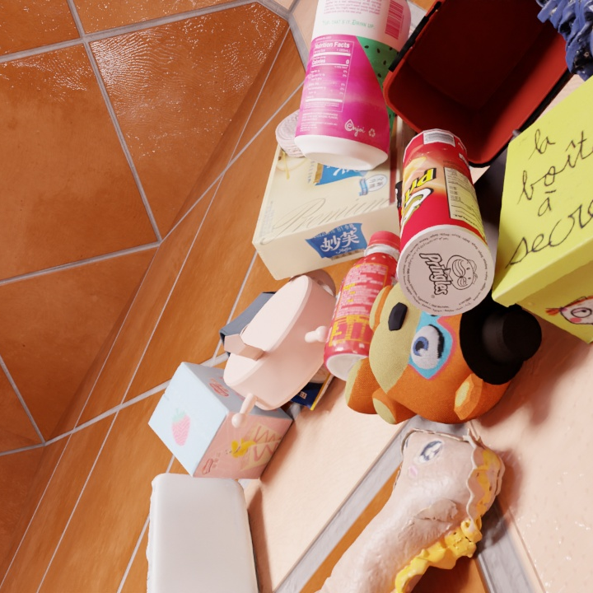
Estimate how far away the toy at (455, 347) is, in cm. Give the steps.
Endpoints: (369, 347), (539, 347)
True size ≈ 11.2 cm
Size in pixels = 539 − 369 = 170 px
Focal length ≈ 760 px
Distance from the camera = focal length × true size / size in pixels = 760 × 11.2 / 170 = 50.1 cm
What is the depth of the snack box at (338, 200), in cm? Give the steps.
Endpoints: (398, 117), (275, 279)
True size ≈ 21.2 cm
Size in pixels = √((398 − 275)² + (279 − 117)²) = 203 px
Distance from the camera = focal length × true size / size in pixels = 760 × 21.2 / 203 = 79.4 cm
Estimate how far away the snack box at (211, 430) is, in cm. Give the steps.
Endpoints: (161, 395), (269, 460)
True size ≈ 12.9 cm
Size in pixels = √((269 − 161)² + (460 − 395)²) = 126 px
Distance from the camera = focal length × true size / size in pixels = 760 × 12.9 / 126 = 77.8 cm
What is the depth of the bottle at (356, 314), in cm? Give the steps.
Endpoints: (387, 231), (334, 376)
True size ≈ 13.5 cm
Size in pixels = √((387 − 334)² + (376 − 231)²) = 154 px
Distance from the camera = focal length × true size / size in pixels = 760 × 13.5 / 154 = 66.6 cm
